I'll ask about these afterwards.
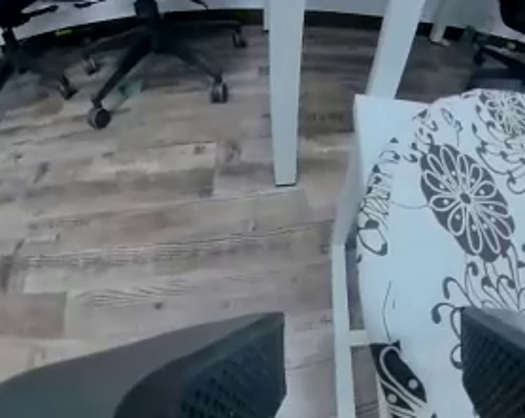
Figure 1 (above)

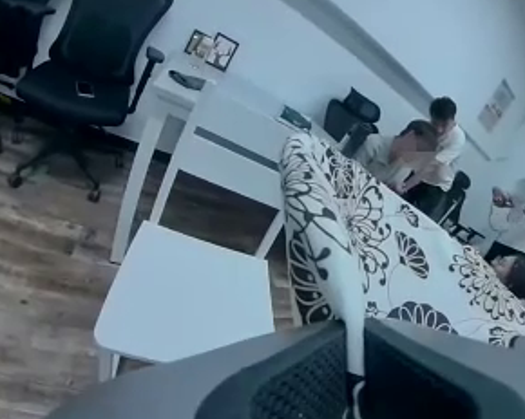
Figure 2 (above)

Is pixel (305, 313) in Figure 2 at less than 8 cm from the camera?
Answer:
no
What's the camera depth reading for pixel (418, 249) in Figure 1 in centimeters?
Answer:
approx. 15.2 cm
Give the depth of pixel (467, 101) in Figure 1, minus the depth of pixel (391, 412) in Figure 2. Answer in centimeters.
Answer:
11.9 cm
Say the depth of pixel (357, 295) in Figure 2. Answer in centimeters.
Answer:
approx. 10.1 cm
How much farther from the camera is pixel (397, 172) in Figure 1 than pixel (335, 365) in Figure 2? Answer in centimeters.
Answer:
8.4 cm
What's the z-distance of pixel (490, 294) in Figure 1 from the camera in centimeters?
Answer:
approx. 13.5 cm
